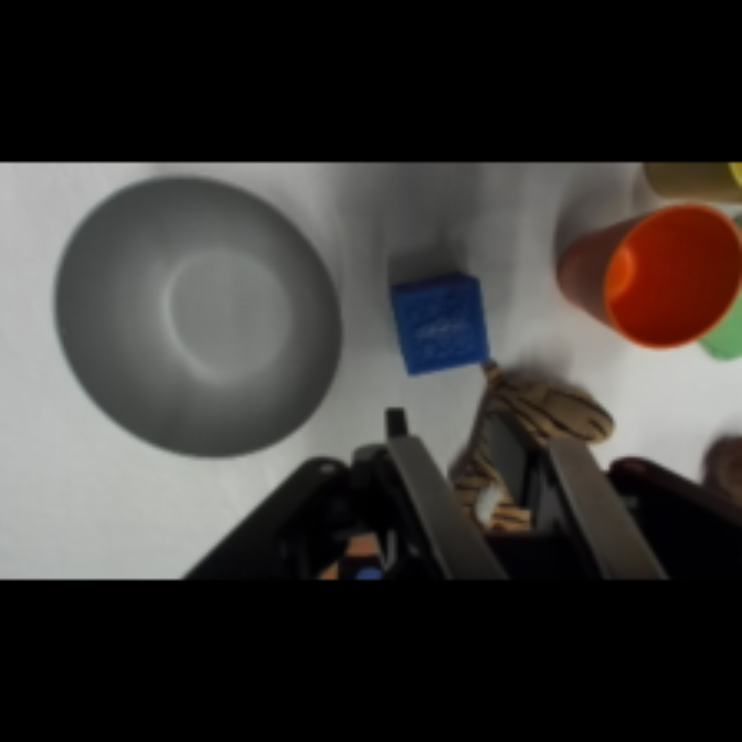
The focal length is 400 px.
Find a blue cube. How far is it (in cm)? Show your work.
Pixel: (438, 322)
Endpoints: (397, 332), (485, 315)
Apparent span = sqrt((485 - 397)^2 + (332 - 315)^2) = 90 px
Real span: about 5.9 cm
Distance = focal length * real span / apparent span = 400 * 5.9 / 90 = 26.2 cm
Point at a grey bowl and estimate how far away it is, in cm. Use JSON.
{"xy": [197, 316], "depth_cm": 30.9}
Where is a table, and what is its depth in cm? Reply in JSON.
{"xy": [67, 481], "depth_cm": 35.1}
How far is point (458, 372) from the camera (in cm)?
32.7
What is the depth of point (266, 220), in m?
0.263
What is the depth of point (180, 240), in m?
0.289
